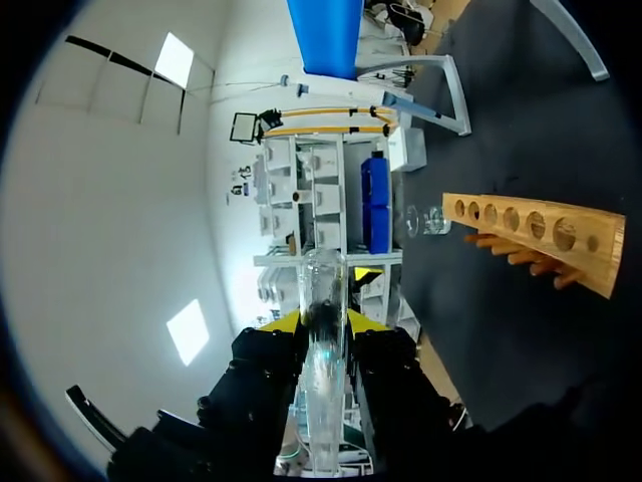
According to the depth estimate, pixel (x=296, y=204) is 1.8 m from the camera.
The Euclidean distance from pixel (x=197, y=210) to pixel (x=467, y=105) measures 2.6 m.
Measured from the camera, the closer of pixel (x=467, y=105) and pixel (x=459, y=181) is pixel (x=467, y=105).
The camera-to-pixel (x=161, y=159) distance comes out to 1.5 m.
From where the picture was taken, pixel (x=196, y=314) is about 2.0 m away.
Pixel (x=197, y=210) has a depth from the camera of 2.2 m.
